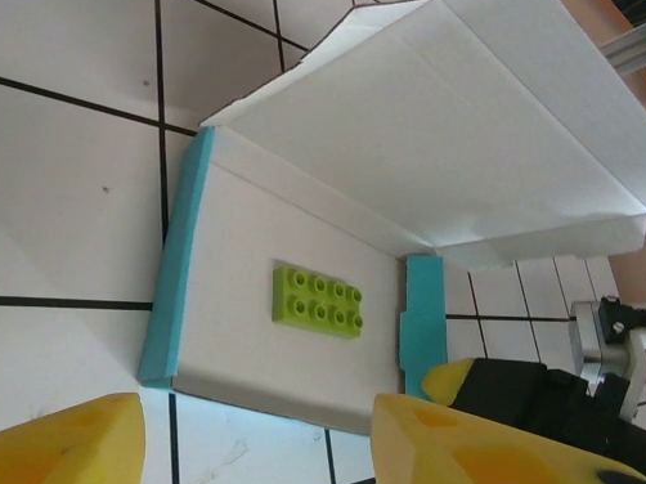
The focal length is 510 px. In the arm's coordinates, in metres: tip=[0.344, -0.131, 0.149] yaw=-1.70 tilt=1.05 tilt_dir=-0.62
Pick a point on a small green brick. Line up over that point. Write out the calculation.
Small green brick: at (318, 303)
Where the gripper would land: (21, 435)
Error right in the picture ≈ 0.150 m
Error up in the picture ≈ 0.075 m
Picture right, in the arm's axes = (cos(yaw), sin(yaw)) = (cos(-1.70), sin(-1.70)) = (-0.129, -0.992)
Picture up, in the arm's axes = (-sin(yaw), cos(yaw)) = (0.992, -0.129)
Move = error right × picture right + error up × picture up = 0.150 × (-0.129, -0.992) + 0.075 × (0.992, -0.129) = (0.055, -0.158) m
Target = tip + move = (0.344, -0.131) + (0.055, -0.158) = (0.399, -0.289) m
Distance to move = √(0.055² + (-0.158)²) = 0.167 m
Lined up before moving (within 0.02 m)? 0.167 ≥ 0.02, so no
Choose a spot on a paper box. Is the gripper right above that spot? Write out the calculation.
Paper box: at (458, 125)
Where the gripper would land: (21, 435)
Error right in the picture ≈ 0.130 m
Error up in the picture ≈ 0.130 m
Picture right, in the arm's axes = (cos(yaw), sin(yaw)) = (cos(-1.70), sin(-1.70)) = (-0.129, -0.992)
Picture up, in the arm's axes = (-sin(yaw), cos(yaw)) = (0.992, -0.129)
Move = error right × picture right + error up × picture up = 0.130 × (-0.129, -0.992) + 0.130 × (0.992, -0.129) = (0.112, -0.146) m
Target = tip + move = (0.344, -0.131) + (0.112, -0.146) = (0.456, -0.277) m
Distance to move = √(0.112² + (-0.146)²) = 0.184 m
Lined up (within 0.02 m)? 0.184 ≥ 0.02, so no
